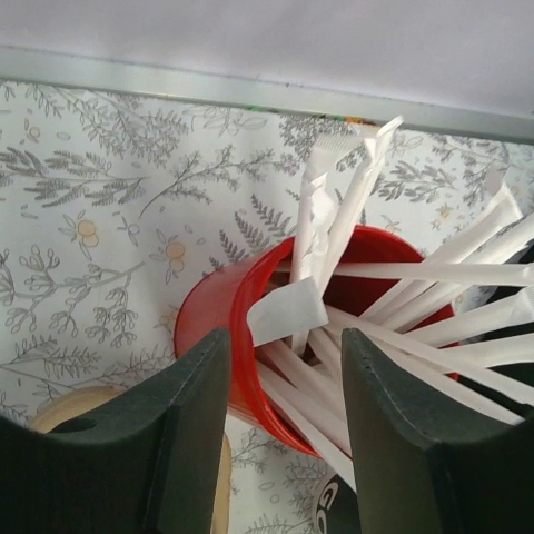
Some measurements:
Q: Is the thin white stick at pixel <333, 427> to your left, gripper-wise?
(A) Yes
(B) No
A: B
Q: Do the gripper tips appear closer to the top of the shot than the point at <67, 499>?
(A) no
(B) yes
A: B
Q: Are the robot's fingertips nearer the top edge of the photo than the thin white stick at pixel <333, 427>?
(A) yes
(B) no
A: A
